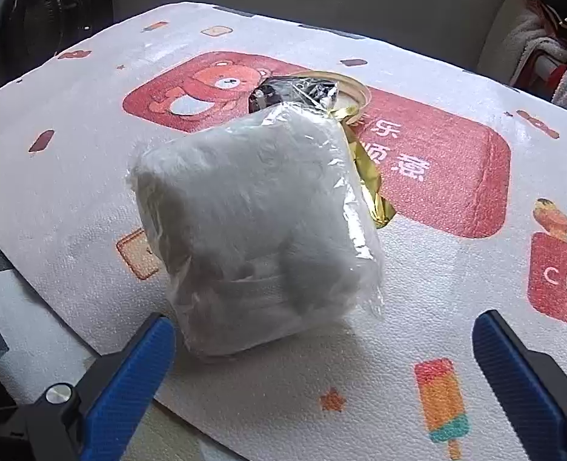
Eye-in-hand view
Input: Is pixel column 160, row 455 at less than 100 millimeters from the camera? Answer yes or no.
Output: no
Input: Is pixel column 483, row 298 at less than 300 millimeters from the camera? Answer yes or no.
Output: yes
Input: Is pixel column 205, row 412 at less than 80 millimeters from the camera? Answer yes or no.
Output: no
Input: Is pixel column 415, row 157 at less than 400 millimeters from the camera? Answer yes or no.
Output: yes
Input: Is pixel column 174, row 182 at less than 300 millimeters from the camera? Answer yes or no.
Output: yes
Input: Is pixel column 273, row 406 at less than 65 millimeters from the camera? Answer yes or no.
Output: no
